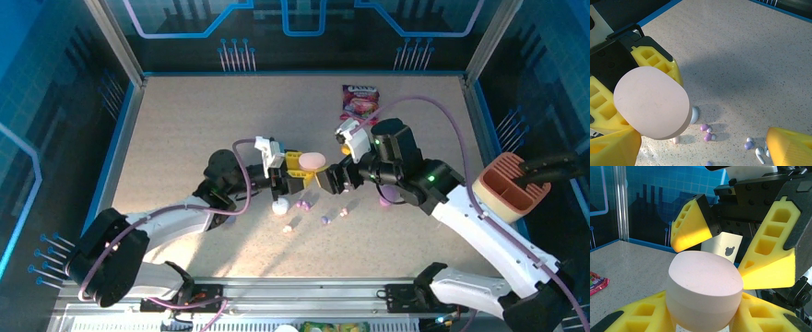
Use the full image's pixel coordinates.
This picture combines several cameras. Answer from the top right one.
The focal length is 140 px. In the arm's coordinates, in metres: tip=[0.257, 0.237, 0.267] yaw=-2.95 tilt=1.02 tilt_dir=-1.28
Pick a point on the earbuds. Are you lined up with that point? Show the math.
Earbuds: pixel (704, 127)
Spot straight below the gripper: (720, 157)
Gap right in the image ≈ -0.035 m
Gap up in the image ≈ 0.066 m
Image right, in the arm's axes = (cos(yaw), sin(yaw)) = (cos(-2.95), sin(-2.95)) = (-0.982, -0.190)
Image up, in the arm's axes = (-sin(yaw), cos(yaw)) = (0.190, -0.982)
Move = gap right × image right + gap up × image up = -0.035 × (-0.982, -0.190) + 0.066 × (0.190, -0.982) = (0.047, -0.058) m
Target = tip + move = (0.257, 0.237) + (0.047, -0.058) = (0.304, 0.179) m
Length of the move = √(0.047² + (-0.058)²) = 0.075 m
Lined up (within 0.02 m)? 0.075 ≥ 0.02, so no
